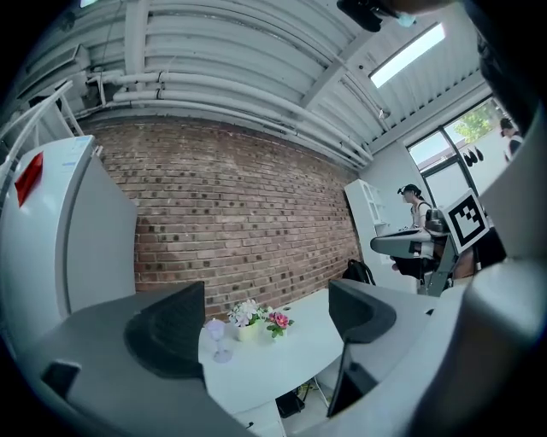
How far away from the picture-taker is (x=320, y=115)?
5.267ft

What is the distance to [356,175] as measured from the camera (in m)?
2.529

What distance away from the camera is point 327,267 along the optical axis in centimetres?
123.2

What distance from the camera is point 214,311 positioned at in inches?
26.11

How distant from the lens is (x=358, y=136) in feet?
6.780

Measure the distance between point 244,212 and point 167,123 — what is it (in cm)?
116.6

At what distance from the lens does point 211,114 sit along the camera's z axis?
1070mm

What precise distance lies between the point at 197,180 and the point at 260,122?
946 mm

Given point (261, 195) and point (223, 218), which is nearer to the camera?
point (223, 218)

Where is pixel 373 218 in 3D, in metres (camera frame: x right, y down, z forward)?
(1.368, 0.012, 1.481)

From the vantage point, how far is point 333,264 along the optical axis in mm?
1292

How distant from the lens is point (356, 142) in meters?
2.239

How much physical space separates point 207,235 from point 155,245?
337mm

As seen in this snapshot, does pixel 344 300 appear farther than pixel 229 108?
No

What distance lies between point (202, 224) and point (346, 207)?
1864mm

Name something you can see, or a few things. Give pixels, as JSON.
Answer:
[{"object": "desktop", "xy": [281, 359]}]

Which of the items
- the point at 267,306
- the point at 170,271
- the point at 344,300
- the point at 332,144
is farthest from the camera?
the point at 332,144

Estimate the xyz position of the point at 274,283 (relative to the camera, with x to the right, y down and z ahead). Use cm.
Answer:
(2.1, 50.6, 91.8)
